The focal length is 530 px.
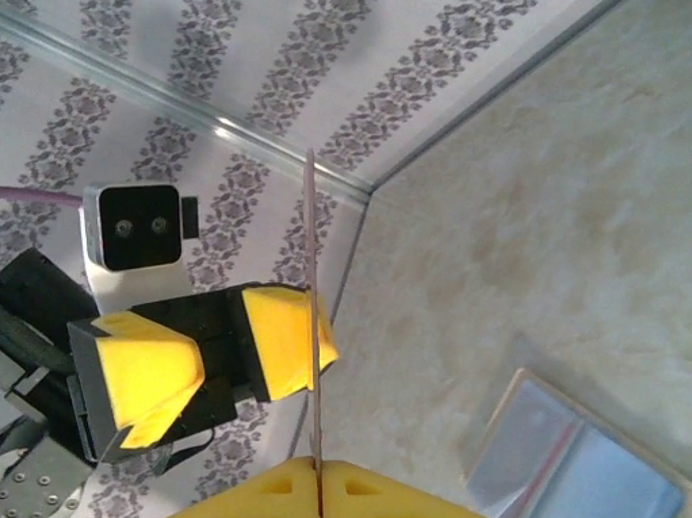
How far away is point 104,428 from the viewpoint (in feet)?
0.64

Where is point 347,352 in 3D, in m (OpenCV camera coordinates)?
(0.001, 0.129, 0.733)

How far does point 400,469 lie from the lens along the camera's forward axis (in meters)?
0.49

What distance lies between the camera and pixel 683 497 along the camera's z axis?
0.26m

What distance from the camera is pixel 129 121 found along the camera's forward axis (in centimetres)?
83.6

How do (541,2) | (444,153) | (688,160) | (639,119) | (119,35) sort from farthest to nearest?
(119,35), (444,153), (541,2), (639,119), (688,160)

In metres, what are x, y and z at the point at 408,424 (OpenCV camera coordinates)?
(0.060, 0.161, 0.514)

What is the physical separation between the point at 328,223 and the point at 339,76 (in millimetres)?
282

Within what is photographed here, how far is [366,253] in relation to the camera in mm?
817

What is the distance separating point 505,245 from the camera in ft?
1.62

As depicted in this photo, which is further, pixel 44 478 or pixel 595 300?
pixel 595 300

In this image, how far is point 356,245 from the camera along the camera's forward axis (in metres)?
0.87

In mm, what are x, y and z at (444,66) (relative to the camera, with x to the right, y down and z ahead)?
(119, -232, 664)

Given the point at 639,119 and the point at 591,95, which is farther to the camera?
the point at 591,95

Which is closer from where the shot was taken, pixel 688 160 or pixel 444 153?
pixel 688 160

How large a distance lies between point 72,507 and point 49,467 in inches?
1.38

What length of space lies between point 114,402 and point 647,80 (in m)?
0.43

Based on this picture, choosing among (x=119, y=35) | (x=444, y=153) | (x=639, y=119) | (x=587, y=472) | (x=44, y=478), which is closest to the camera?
(x=44, y=478)

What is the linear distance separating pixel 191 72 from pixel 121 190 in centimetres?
62.1

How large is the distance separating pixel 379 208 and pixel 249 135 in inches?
9.95

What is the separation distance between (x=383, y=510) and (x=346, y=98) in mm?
743

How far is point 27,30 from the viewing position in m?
0.79

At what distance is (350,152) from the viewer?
88.2 cm
